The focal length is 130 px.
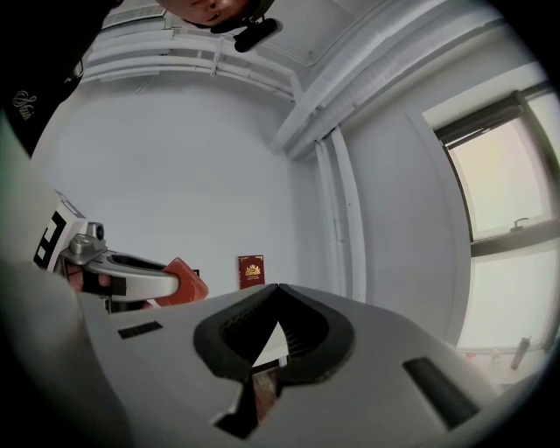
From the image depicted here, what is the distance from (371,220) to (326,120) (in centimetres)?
83.6

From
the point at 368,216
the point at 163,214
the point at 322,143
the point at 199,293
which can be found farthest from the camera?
the point at 322,143

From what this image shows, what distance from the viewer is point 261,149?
118.8cm

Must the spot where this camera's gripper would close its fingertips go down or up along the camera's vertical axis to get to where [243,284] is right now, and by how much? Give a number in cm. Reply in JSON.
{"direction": "down", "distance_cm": 38.5}

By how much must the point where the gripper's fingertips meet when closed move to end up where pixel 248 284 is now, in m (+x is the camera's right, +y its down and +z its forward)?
(-0.221, 0.390, 0.733)

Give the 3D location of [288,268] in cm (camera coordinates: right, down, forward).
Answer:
(5.7, 39.8, 106.0)

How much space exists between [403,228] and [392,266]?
259 mm

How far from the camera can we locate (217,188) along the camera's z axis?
92.3cm

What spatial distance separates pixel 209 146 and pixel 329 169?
1.010 metres

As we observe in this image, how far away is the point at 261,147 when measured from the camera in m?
1.193

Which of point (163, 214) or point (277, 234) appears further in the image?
point (277, 234)

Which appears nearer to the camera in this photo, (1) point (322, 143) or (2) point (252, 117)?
(1) point (322, 143)

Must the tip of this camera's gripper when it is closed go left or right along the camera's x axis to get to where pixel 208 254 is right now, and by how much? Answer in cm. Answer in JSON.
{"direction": "left", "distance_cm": 48.0}

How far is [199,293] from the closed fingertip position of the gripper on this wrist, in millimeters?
110

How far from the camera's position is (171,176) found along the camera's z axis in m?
0.770

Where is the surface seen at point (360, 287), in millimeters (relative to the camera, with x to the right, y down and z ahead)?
(499, 427, 715)

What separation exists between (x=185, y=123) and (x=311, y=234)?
5.177 ft

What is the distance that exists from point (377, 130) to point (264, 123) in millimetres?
1129

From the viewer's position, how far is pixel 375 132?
77.4cm

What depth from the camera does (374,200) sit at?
0.834 m

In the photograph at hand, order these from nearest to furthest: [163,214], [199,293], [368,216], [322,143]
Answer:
[199,293] < [163,214] < [368,216] < [322,143]

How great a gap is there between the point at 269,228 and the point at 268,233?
0.119 ft

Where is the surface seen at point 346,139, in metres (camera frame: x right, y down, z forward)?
(0.588, -0.726, 1.010)

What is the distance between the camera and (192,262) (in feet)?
2.442

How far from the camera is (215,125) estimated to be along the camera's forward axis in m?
1.007

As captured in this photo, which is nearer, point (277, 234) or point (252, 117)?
point (277, 234)

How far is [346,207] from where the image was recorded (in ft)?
2.975
